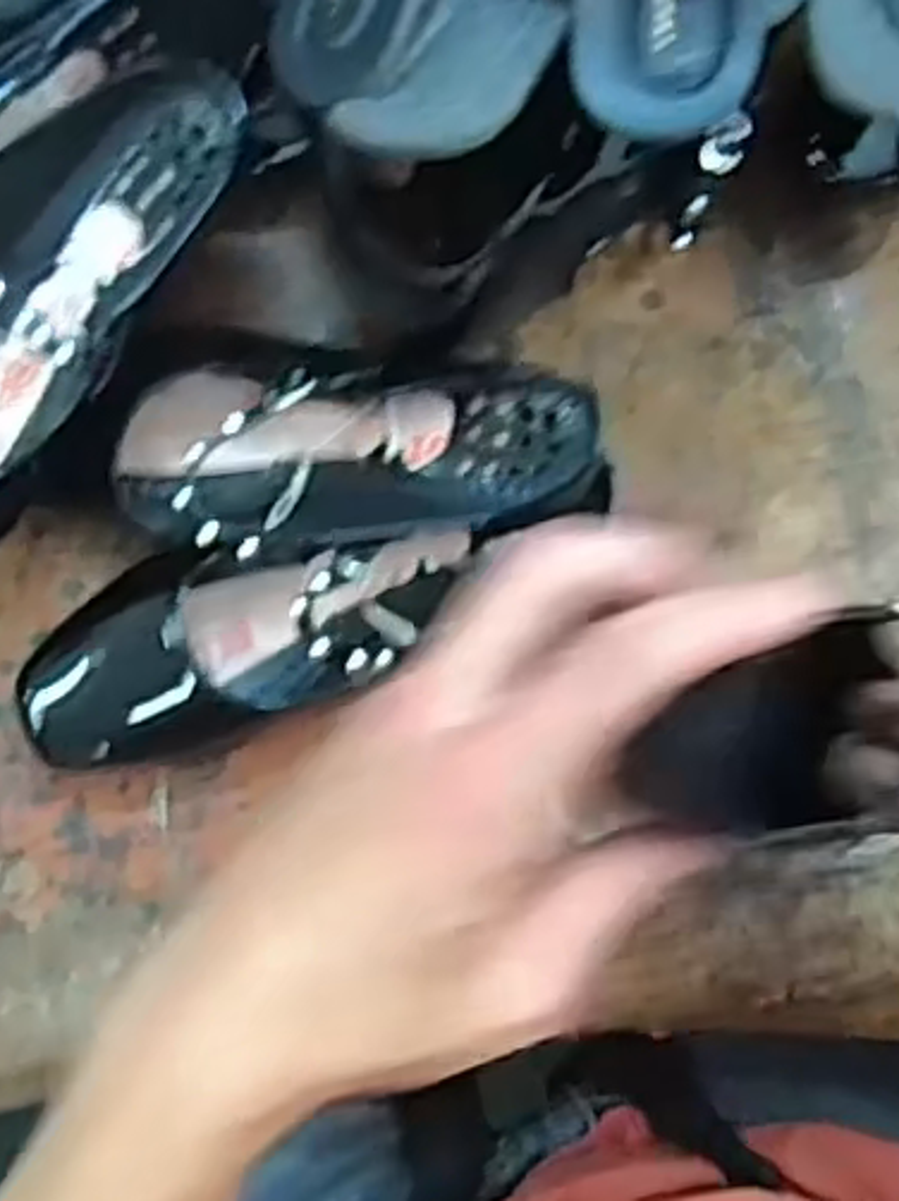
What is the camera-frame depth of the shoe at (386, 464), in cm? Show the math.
Opposite edges: (114, 455), (602, 455)
Real size across the line of sight ≈ 17.9 cm
Size in the image = 602 - 114 = 488 px
Focal length ≈ 1330 px
Distance from the camera = focal length · real size / size in the image = 1330 · 17.9 / 488 = 48.8 cm
